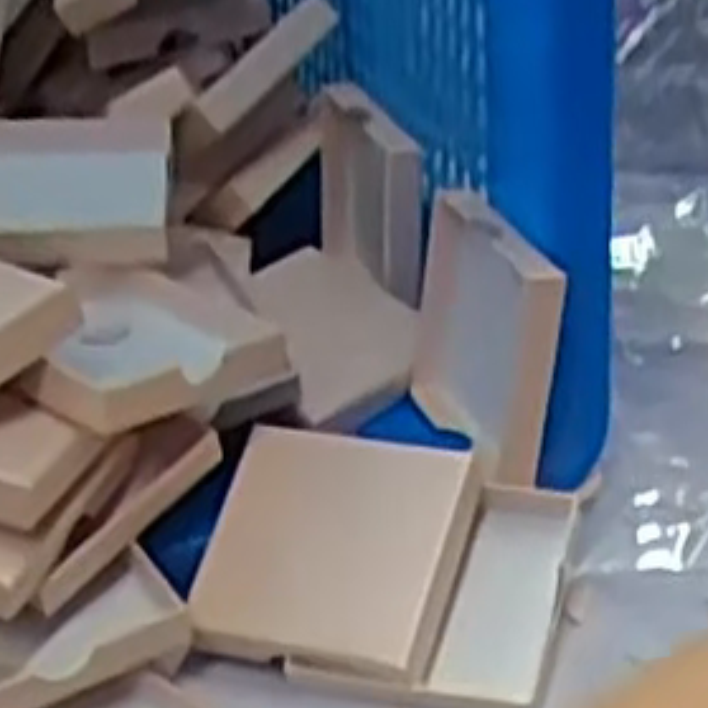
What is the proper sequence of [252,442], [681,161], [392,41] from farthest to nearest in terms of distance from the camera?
[681,161], [392,41], [252,442]

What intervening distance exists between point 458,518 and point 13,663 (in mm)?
145

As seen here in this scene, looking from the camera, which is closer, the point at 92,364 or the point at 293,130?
the point at 92,364

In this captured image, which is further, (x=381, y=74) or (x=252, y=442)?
(x=381, y=74)

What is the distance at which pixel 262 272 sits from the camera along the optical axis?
66.6cm

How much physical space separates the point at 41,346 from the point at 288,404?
11.8 cm

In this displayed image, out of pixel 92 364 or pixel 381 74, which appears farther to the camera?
pixel 381 74

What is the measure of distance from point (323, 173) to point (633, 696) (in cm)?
43.1

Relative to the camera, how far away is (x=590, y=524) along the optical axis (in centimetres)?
59.9

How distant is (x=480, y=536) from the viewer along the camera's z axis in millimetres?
557

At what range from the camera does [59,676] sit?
0.499m

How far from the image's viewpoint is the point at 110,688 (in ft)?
1.672

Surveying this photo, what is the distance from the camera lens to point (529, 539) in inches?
21.72

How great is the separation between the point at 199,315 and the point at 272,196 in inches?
4.65

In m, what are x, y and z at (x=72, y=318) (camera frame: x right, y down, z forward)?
(-0.084, -0.010, 0.511)

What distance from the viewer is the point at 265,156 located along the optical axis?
2.285ft

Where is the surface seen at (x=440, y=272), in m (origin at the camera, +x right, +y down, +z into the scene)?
(0.032, -0.030, 0.629)

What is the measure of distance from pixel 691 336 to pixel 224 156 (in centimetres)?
19.7

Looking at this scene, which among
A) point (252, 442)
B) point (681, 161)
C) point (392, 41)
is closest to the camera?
point (252, 442)

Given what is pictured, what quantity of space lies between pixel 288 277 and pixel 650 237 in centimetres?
16.0

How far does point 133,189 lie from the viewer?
0.655 metres

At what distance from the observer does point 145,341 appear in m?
0.574

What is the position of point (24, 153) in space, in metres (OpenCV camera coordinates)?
(-0.119, -0.072, 0.628)
